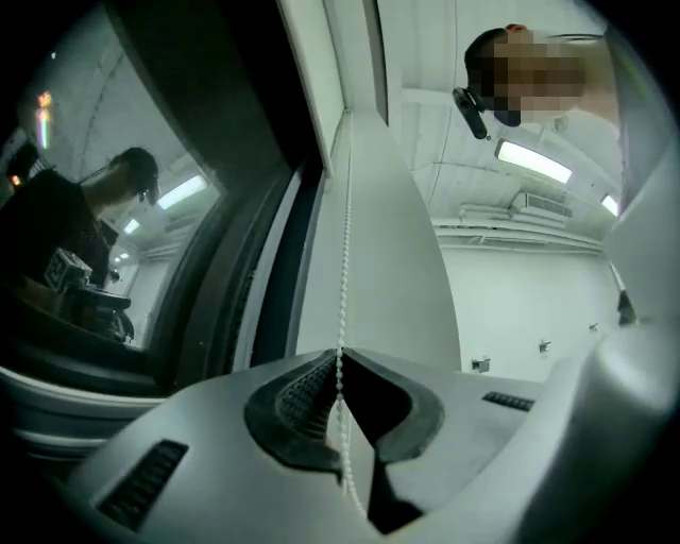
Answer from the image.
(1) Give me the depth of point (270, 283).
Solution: approximately 23.9 centimeters
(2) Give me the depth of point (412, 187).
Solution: approximately 34.1 centimeters
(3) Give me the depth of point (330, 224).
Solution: approximately 33.9 centimeters
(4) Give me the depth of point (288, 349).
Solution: approximately 19.5 centimeters
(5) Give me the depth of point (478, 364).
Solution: approximately 126.8 centimeters
